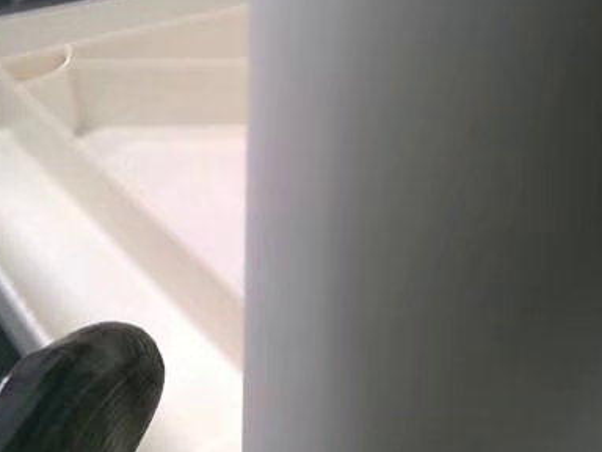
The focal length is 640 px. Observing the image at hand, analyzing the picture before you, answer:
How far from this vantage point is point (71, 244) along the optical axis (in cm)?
21.5

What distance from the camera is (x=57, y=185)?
9.65 inches

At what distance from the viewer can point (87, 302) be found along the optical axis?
191mm

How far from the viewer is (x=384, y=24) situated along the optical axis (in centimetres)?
4.7

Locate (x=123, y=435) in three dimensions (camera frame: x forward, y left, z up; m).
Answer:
(0.078, 0.023, -0.026)

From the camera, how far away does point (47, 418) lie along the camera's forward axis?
0.213 ft

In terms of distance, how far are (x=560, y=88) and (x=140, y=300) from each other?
16.4 cm

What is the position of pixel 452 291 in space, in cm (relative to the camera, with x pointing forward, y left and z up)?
(5.5, -1.3, -0.6)

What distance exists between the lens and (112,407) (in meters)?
0.076

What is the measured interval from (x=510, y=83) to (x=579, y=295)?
0.020 metres

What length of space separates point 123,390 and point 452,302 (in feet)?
0.149

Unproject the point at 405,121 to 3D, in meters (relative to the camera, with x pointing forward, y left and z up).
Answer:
(0.050, -0.008, 0.008)

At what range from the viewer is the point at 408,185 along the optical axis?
0.052 m

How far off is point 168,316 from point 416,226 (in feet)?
0.472

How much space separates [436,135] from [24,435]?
0.161ft

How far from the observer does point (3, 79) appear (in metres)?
0.274

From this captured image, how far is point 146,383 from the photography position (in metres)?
0.087
